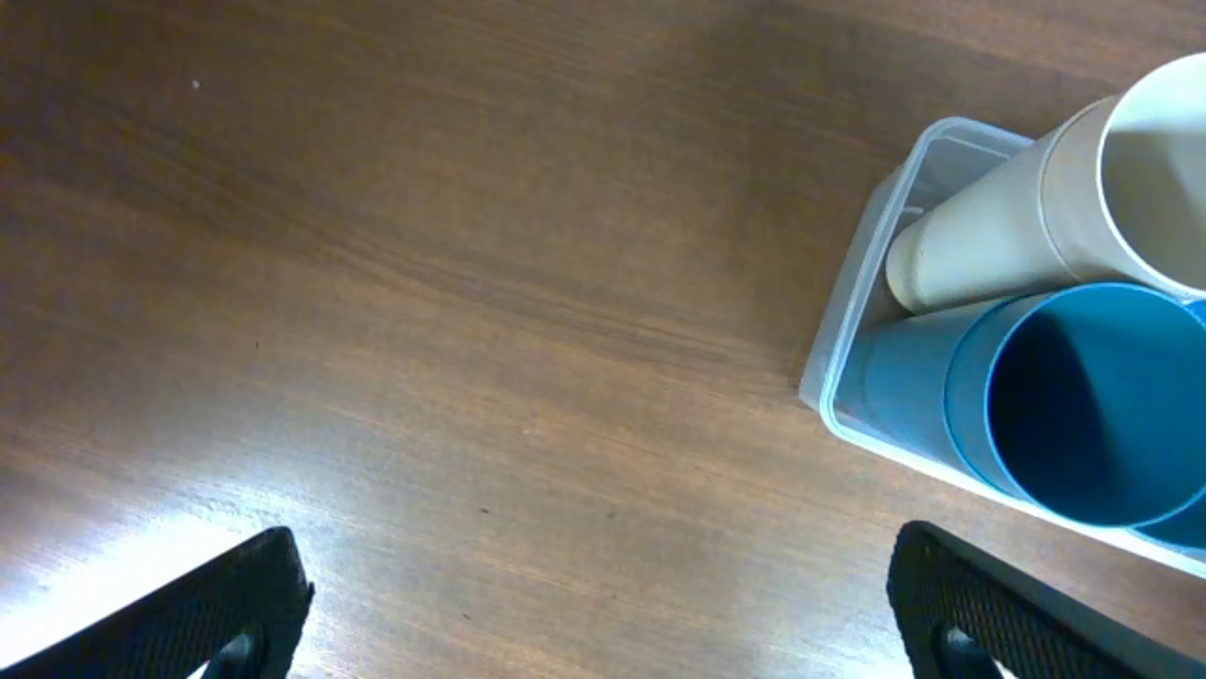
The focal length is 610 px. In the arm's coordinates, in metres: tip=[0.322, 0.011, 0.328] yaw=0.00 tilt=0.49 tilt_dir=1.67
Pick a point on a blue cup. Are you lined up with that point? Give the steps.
Blue cup: at (1078, 364)
Where the gripper would land: (629, 403)
Offset right in the image: about 0.210 m
Offset up in the image: about 0.030 m
Image right, in the arm's axes = (cos(yaw), sin(yaw)) = (cos(0.00), sin(0.00)) = (1.000, 0.000)
Image up, in the arm's axes = (-sin(yaw), cos(yaw)) = (0.000, 1.000)
Move = offset right * image right + offset up * image up = 0.210 * (1.000, 0.000) + 0.030 * (0.000, 1.000) = (0.210, 0.030) m
New position = tip + move = (0.322, 0.011) + (0.210, 0.030) = (0.532, 0.041) m
Distance to move = sqrt(0.210^2 + 0.030^2) = 0.212 m
Lined up (within 0.02 m)? 0.212 >= 0.02, so no
